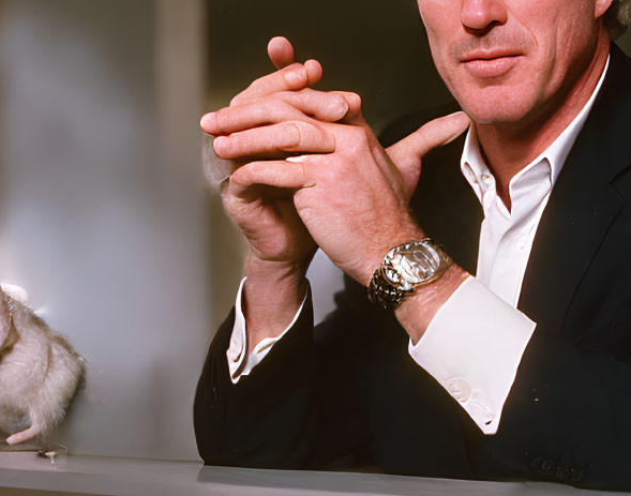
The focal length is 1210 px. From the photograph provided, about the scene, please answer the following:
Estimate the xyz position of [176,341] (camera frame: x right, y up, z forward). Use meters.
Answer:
(-0.17, -0.11, 1.44)

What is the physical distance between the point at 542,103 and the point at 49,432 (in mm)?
745

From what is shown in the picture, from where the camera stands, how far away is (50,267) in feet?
5.14

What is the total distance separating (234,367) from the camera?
1.37 m

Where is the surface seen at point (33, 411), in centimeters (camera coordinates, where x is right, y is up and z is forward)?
(-36, -21, 153)

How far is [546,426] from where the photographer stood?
3.76 ft

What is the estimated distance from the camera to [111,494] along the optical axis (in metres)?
1.35

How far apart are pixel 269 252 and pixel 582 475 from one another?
41 cm

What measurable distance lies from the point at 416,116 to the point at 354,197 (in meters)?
0.12

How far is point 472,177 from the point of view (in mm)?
1267

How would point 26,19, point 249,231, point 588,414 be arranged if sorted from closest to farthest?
point 588,414 → point 249,231 → point 26,19

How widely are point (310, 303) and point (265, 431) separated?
150mm

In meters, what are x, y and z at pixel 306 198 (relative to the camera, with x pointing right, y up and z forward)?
(-0.01, 0.05, 1.25)

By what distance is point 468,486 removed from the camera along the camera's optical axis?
120 centimetres

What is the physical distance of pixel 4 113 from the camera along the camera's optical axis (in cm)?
165

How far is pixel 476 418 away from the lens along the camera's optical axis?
120 centimetres

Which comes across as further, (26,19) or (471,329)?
(26,19)

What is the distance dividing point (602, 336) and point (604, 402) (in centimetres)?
8

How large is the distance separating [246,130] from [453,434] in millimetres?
394

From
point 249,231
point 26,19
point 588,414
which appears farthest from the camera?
point 26,19

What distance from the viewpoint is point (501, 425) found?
117 cm

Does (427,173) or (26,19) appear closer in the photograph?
(427,173)

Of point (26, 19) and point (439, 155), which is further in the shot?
point (26, 19)
